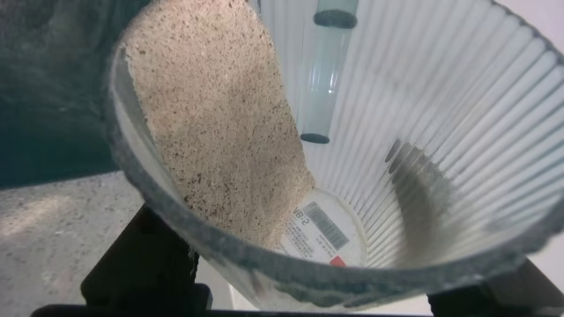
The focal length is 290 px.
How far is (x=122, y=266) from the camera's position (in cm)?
6.8

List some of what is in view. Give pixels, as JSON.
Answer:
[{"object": "cup", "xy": [423, 131]}]

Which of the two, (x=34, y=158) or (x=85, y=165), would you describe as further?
(x=85, y=165)

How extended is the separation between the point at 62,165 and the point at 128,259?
15.1cm

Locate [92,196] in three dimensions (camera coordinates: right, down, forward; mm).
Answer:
(-139, 26, 211)

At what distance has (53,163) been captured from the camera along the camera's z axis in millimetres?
174

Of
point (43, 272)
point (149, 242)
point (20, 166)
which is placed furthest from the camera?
point (43, 272)

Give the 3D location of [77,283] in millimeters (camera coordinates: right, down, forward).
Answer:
(-155, 93, 217)

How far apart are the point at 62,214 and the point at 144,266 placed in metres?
0.17

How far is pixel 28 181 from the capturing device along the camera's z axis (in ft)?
0.53

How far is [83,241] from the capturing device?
21.3cm

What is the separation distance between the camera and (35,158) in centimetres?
16.3

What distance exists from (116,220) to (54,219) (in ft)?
0.20

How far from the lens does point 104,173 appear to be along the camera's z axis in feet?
0.71

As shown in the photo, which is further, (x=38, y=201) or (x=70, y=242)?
(x=70, y=242)

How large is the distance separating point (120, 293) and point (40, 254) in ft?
0.56

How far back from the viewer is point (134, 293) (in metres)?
0.06

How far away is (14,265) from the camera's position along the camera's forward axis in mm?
167
